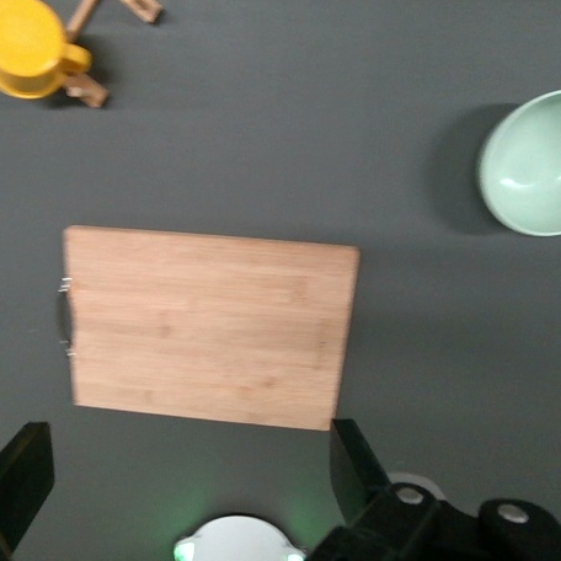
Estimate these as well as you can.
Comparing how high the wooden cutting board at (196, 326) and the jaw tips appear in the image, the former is higher.
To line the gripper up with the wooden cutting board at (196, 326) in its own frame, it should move 2 cm left and 4 cm down.
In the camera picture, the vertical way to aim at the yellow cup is up.
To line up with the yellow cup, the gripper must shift left.
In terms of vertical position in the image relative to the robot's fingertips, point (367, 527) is further down.
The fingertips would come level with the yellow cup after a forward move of 26 cm.
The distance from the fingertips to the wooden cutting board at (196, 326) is 40 cm.
